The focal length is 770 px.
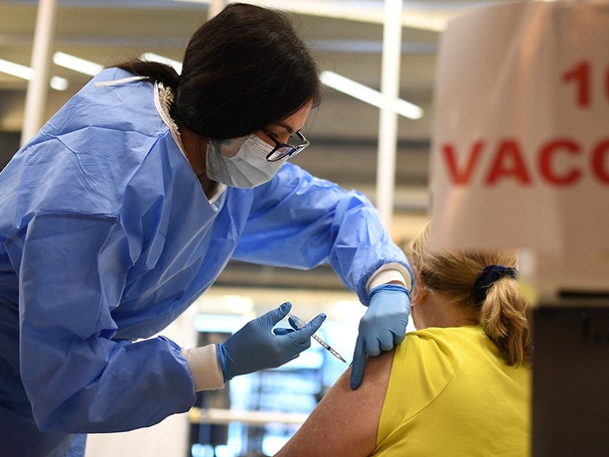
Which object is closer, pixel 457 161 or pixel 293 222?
pixel 457 161

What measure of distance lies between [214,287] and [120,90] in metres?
3.49

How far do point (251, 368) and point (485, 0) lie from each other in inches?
143

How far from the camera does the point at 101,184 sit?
1.27 metres

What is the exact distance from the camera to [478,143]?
0.68m

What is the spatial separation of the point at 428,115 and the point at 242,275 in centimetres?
171

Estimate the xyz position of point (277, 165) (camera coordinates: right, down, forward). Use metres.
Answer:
(-0.05, -0.12, 1.53)

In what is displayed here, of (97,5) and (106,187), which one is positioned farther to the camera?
(97,5)

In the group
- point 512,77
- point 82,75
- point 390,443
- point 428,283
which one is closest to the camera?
point 512,77

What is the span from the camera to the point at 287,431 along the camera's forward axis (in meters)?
4.86

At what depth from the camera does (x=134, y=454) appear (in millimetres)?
2396

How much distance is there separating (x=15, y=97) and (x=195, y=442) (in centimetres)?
245

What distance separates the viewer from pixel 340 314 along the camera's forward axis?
4780 millimetres

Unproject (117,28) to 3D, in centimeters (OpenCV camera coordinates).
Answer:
(-115, -123, 487)

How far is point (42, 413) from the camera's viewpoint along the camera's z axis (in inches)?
48.2

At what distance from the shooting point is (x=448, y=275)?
1.56 m

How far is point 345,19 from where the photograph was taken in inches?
186

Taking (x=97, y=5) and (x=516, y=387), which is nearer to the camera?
(x=516, y=387)

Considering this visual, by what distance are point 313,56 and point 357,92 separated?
128 inches

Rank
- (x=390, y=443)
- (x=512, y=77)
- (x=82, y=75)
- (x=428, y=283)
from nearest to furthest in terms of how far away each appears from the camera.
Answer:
(x=512, y=77) → (x=390, y=443) → (x=428, y=283) → (x=82, y=75)

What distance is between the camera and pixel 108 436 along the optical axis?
86.9 inches

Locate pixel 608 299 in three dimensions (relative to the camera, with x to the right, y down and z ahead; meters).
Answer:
(0.29, 0.07, 0.72)

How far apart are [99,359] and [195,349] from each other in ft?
0.71
